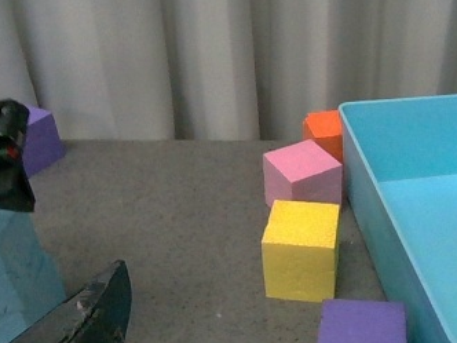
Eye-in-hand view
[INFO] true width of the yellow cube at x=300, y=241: 2.3 in
